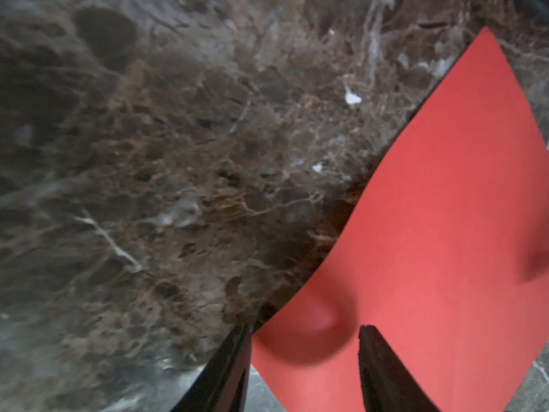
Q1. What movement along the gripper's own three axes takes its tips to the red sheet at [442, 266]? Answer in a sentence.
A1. Seen from the gripper's frame, the fingertips reach the red sheet by moving 7.4 cm to the right, 0.5 cm up and 3.4 cm forward.

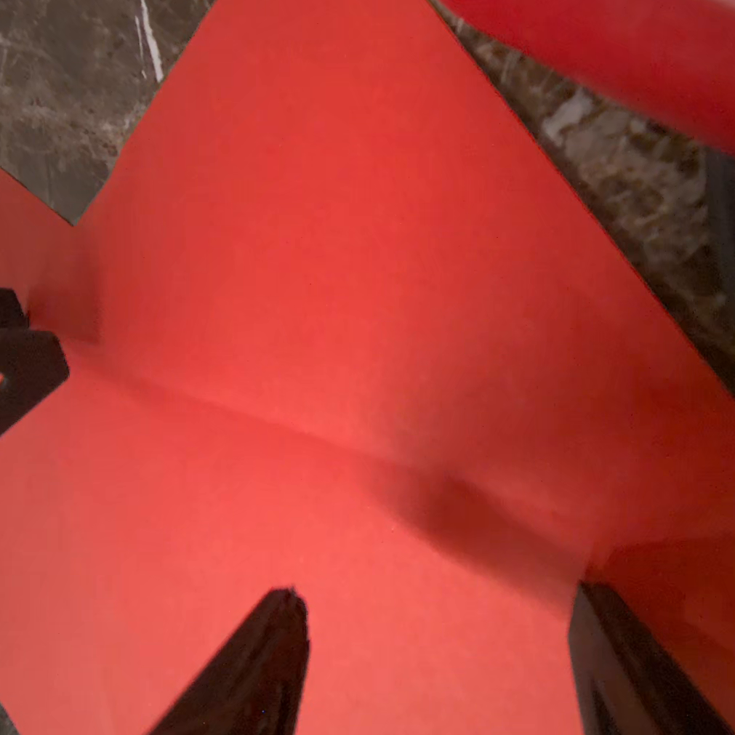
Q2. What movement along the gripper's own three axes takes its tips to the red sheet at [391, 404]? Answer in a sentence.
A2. Seen from the gripper's frame, the fingertips reach the red sheet by moving 1.2 cm to the left, 2.3 cm up and 3.3 cm forward.

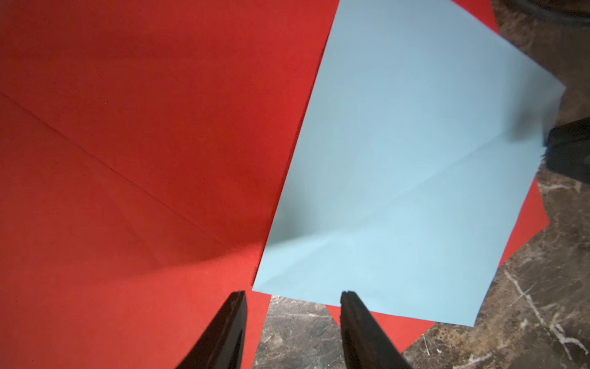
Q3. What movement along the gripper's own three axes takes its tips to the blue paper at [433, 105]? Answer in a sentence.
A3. Seen from the gripper's frame, the fingertips reach the blue paper by moving 8.9 cm to the right, 7.1 cm up and 7.5 cm forward.

